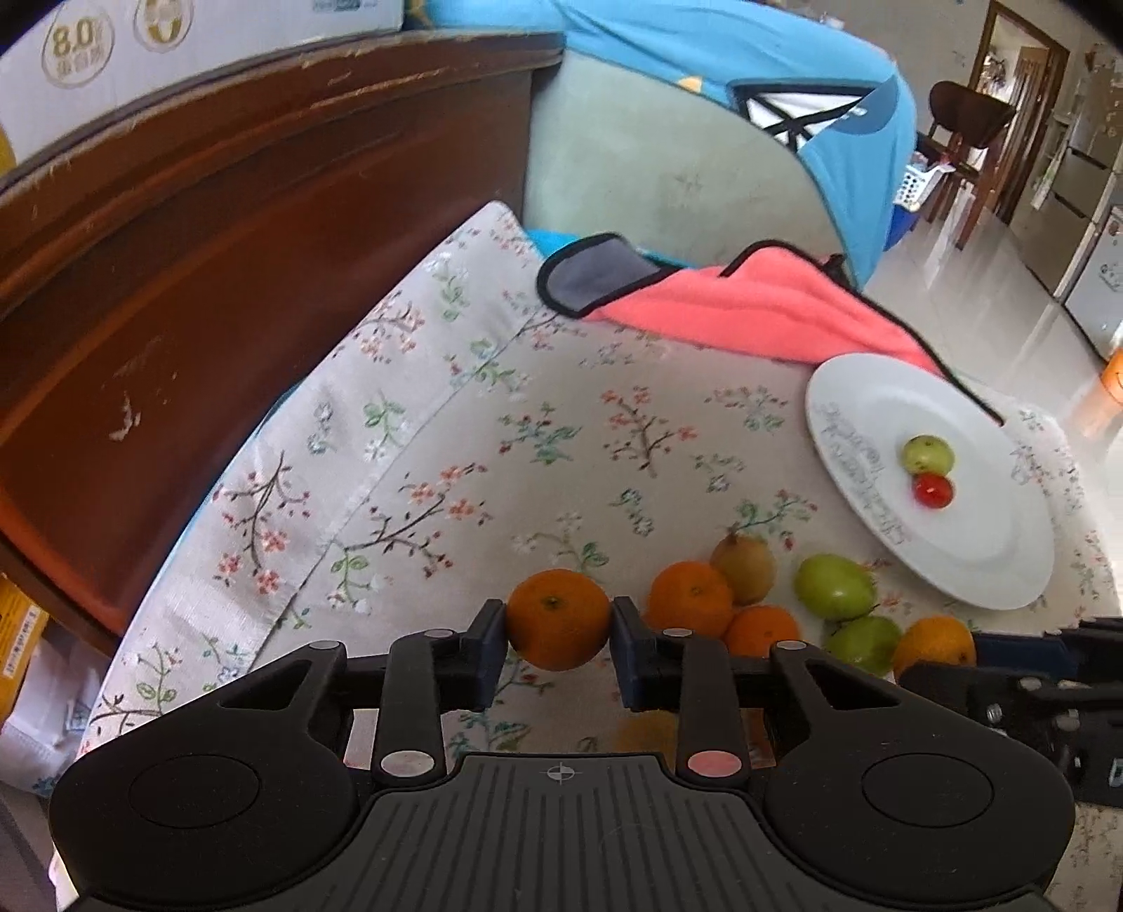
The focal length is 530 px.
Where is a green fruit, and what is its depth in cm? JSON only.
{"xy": [836, 590], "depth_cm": 19.1}
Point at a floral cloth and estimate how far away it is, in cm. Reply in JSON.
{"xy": [477, 441], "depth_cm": 25.0}
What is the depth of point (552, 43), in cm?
29.1
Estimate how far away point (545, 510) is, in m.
0.23
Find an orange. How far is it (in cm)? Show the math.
Position in the image: (559, 615)
Edge pixels: (558, 569), (558, 671)
Apparent size = 671 − 569 = 102 px
True size ≈ 2.9 cm
Depth = focal length × true size / apparent size = 530 × 2.9 / 102 = 15.1 cm
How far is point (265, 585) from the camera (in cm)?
18.2
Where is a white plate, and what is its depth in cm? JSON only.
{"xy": [984, 549], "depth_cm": 23.4}
